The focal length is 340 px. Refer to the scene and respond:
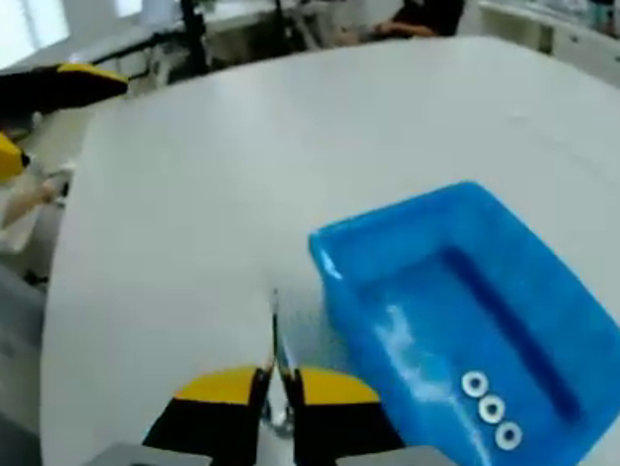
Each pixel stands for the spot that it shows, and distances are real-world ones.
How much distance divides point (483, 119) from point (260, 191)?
1.066 ft

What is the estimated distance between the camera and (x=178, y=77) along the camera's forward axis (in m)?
1.776

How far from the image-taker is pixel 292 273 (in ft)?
0.782

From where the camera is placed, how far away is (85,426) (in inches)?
5.69

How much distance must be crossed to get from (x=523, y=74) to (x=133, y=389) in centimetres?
81.9

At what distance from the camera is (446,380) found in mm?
167

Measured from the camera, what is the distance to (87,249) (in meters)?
0.260

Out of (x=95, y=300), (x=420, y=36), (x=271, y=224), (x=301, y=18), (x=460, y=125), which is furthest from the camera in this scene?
(x=301, y=18)

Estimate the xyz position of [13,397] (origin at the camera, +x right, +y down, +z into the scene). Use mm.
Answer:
(-208, 130, 154)

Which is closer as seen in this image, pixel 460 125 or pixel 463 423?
pixel 463 423

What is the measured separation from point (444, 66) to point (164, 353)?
684 millimetres

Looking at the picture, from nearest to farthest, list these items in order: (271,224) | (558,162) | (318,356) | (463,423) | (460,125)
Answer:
(463,423), (318,356), (271,224), (558,162), (460,125)

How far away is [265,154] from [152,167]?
134 millimetres

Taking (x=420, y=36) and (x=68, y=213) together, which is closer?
(x=68, y=213)

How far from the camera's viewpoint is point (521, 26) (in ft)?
7.905

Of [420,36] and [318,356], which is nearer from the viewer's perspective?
[318,356]

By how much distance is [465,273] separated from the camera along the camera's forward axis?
21.6cm

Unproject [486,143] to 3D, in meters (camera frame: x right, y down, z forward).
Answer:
(0.213, -0.101, 0.358)

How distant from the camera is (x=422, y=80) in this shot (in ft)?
1.717

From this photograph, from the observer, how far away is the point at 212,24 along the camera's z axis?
1615 millimetres

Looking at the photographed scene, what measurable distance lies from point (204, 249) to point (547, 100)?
1.995ft

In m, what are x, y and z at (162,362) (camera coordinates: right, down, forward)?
(-0.088, 0.082, 0.185)

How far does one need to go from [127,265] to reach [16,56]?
4308 millimetres
